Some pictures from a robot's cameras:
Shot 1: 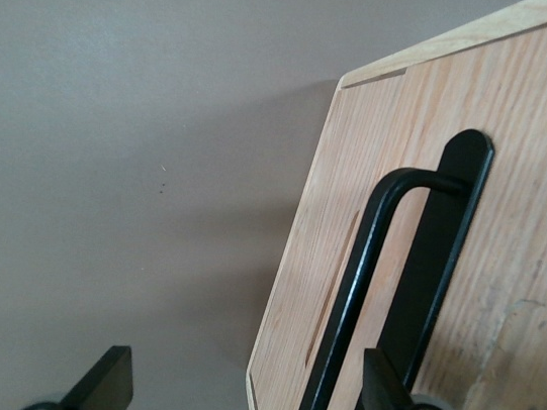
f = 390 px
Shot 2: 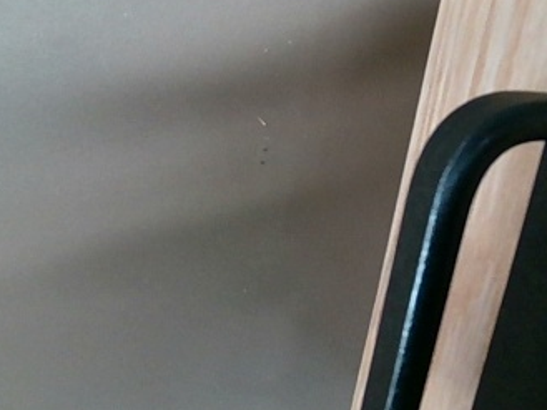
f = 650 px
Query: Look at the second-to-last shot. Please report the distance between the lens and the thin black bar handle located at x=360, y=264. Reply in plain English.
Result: The thin black bar handle located at x=360, y=264 appears at a camera distance of 0.147 m.
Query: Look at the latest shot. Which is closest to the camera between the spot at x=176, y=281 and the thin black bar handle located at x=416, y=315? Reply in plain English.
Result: Checking the spot at x=176, y=281 against the thin black bar handle located at x=416, y=315, the one with less depth is the thin black bar handle located at x=416, y=315.
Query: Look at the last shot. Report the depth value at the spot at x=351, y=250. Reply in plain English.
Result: Looking through the camera, the spot at x=351, y=250 is about 0.403 m away.
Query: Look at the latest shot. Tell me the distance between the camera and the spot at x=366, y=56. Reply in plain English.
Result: The range from the camera to the spot at x=366, y=56 is 0.364 m.
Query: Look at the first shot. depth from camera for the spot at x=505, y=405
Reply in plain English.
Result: Seen from the camera, the spot at x=505, y=405 lies at a depth of 0.116 m.
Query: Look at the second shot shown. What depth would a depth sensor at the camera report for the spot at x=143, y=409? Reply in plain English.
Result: The spot at x=143, y=409 has a depth from the camera of 0.411 m.
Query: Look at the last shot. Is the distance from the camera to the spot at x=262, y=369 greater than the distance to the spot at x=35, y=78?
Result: yep
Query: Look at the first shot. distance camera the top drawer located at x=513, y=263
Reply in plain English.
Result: The depth of the top drawer located at x=513, y=263 is 0.122 m.
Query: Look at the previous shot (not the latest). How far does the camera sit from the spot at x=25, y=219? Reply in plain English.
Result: The spot at x=25, y=219 is at a depth of 0.367 m.
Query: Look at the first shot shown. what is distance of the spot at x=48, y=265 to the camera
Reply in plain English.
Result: The spot at x=48, y=265 has a depth from the camera of 0.379 m.
